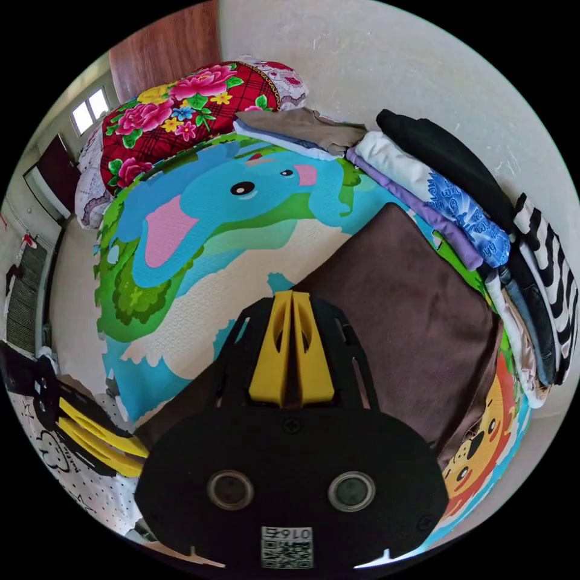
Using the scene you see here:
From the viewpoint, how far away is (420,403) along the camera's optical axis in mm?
177

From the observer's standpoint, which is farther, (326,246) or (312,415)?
(326,246)

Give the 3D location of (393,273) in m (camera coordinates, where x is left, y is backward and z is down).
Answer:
(-0.180, -0.271, -0.042)

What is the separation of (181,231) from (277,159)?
1.196ft

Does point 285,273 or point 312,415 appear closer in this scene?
point 312,415

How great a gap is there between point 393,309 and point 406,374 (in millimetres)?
103

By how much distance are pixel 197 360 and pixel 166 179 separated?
61.4 centimetres

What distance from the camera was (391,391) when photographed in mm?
186

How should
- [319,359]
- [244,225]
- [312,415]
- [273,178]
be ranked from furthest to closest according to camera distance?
[273,178], [244,225], [319,359], [312,415]

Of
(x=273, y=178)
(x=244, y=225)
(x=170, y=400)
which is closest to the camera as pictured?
(x=170, y=400)

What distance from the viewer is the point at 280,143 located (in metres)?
0.458

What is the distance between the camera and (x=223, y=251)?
0.298m

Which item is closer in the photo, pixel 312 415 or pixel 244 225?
pixel 312 415

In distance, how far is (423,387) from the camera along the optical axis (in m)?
0.185

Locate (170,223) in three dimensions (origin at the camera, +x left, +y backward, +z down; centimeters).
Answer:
(30.1, -33.1, -18.1)

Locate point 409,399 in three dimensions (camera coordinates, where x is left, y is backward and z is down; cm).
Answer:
(-16.8, -18.0, 14.7)

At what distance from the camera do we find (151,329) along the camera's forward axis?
0.788 ft

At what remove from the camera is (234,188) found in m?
0.370

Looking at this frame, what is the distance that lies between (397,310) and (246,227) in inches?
12.48

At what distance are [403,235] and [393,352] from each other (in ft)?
0.811

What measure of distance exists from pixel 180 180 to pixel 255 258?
0.442 metres

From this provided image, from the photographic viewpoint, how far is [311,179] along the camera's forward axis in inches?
15.25

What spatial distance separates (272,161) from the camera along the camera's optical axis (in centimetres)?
42.4
